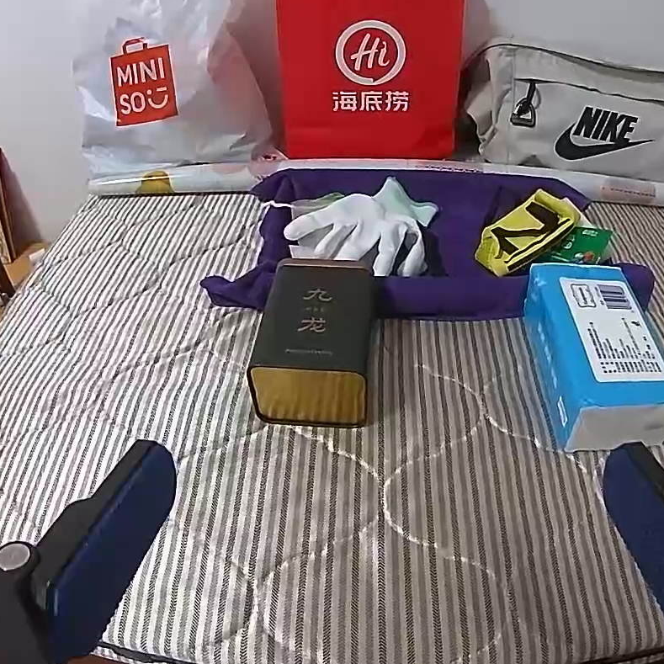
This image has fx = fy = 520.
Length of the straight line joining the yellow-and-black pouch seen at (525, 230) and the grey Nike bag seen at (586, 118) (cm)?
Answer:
23.4 centimeters.
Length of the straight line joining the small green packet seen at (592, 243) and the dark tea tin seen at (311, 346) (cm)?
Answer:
28.4 centimeters.
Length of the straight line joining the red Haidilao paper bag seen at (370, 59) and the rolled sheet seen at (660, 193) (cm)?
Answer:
42.4 centimeters.
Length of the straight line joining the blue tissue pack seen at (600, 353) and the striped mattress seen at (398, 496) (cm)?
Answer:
17.4 centimeters.
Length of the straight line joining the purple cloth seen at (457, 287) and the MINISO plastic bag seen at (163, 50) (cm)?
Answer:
42.3 centimeters.
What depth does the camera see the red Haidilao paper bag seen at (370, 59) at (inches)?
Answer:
23.0 inches.
